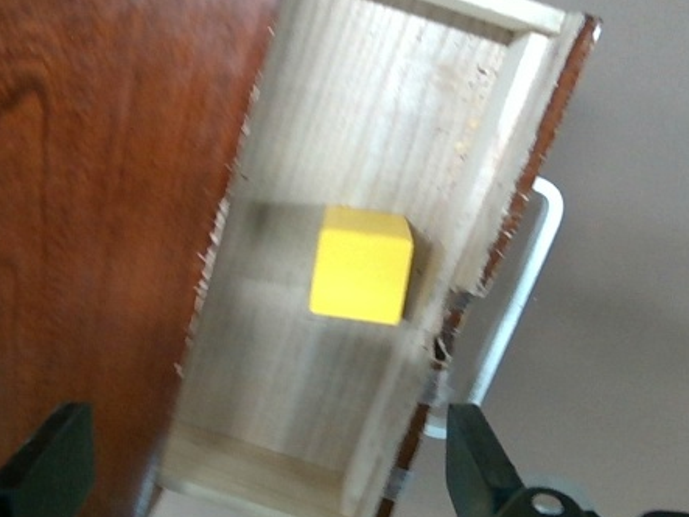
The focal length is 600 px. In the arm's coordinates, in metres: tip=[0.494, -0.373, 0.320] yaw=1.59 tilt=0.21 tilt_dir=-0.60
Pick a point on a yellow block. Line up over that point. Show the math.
Yellow block: at (364, 245)
Going straight down, the gripper lands at: (325, 240)
Gap right in the image ≈ 0.020 m
Gap up in the image ≈ -0.002 m
Image right, in the arm's axes = (cos(yaw), sin(yaw)) = (cos(1.59), sin(1.59)) = (-0.019, 1.000)
Image up, in the arm's axes = (-sin(yaw), cos(yaw)) = (-1.000, -0.019)
Move = gap right × image right + gap up × image up = 0.020 × (-0.019, 1.000) + (-0.002) × (-1.000, -0.019) = (0.002, 0.020) m
Target = tip + move = (0.494, -0.373) + (0.002, 0.020) = (0.496, -0.353) m
Distance to move = √(0.002² + 0.020²) = 0.02010 m
Lined up before moving (within 0.02 m)? 0.02010 ≥ 0.02, so no
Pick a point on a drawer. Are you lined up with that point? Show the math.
Drawer: at (417, 81)
Going straight down, the gripper lands at: (325, 240)
Gap right in the image ≈ 0.047 m
Gap up in the image ≈ 0.077 m
Image right, in the arm's axes = (cos(yaw), sin(yaw)) = (cos(1.59), sin(1.59)) = (-0.019, 1.000)
Image up, in the arm's axes = (-sin(yaw), cos(yaw)) = (-1.000, -0.019)
Move = gap right × image right + gap up × image up = 0.047 × (-0.019, 1.000) + 0.077 × (-1.000, -0.019) = (-0.078, 0.046) m
Target = tip + move = (0.494, -0.373) + (-0.078, 0.046) = (0.416, -0.327) m
Distance to move = √((-0.078)² + 0.046²) = 0.091 m
Lined up (within 0.02 m)? 0.091 ≥ 0.02, so no
